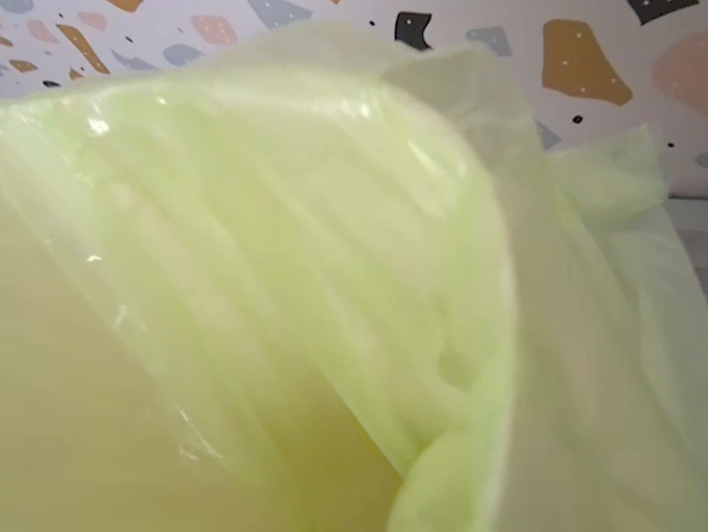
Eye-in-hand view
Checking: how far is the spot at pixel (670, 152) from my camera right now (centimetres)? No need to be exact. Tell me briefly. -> 36 centimeters, roughly.
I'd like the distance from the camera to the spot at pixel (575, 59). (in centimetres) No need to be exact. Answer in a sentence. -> That's 33 centimeters.
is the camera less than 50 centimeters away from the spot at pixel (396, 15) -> Yes
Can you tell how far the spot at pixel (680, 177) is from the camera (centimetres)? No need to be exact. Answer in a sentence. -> I'd say 36 centimeters.
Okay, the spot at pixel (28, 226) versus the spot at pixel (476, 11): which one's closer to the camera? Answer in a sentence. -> Pretty sure it's the spot at pixel (28, 226).
